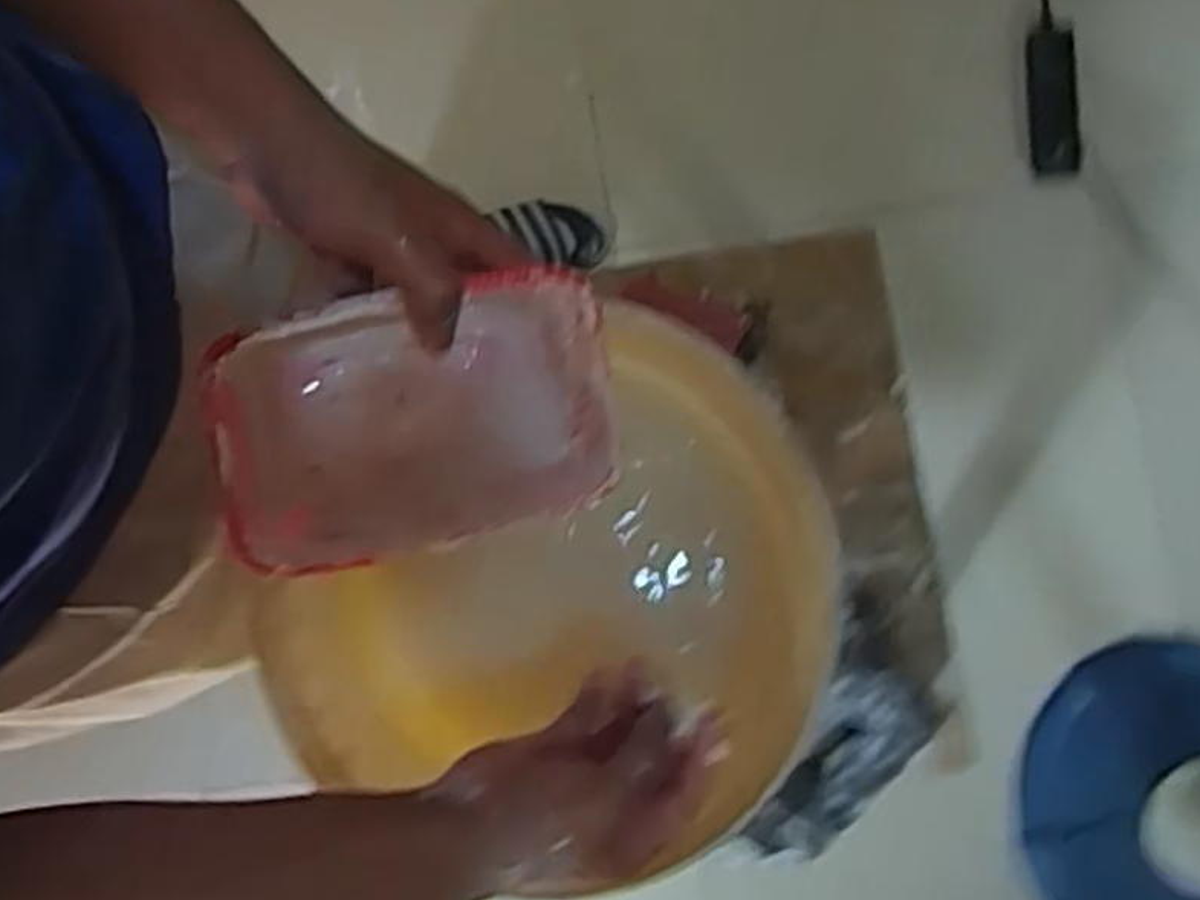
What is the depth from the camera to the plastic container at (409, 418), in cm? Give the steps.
Opposite edges: (215, 459), (608, 380)
Actual size across the line of sight ≈ 17.5 cm
Size in the image = √((608 − 215)² + (459 − 380)²) = 401 px
Focal length ≈ 1080 px
Distance = focal length × actual size / size in the image = 1080 × 17.5 / 401 = 47.1 cm
